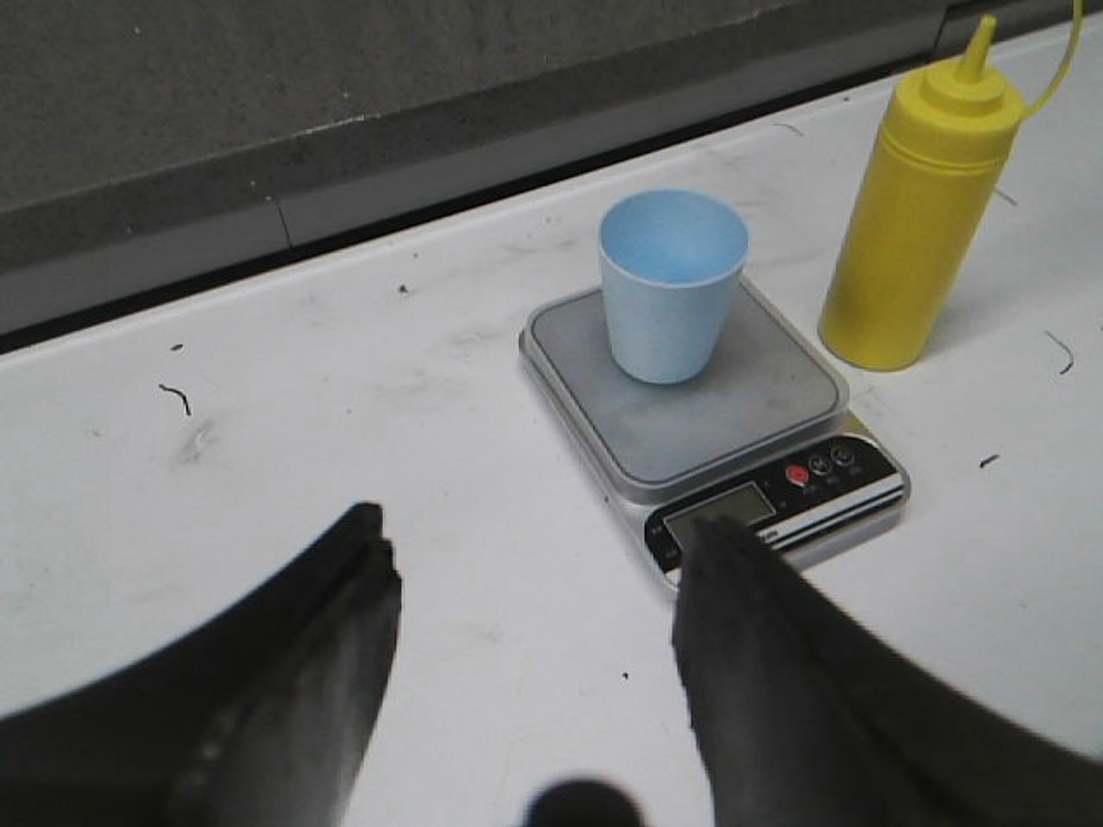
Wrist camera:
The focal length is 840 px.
The true length of the cup at (673, 242), not its pixel size, is 99 mm.
The true width of the cup at (673, 242) is 63 mm.
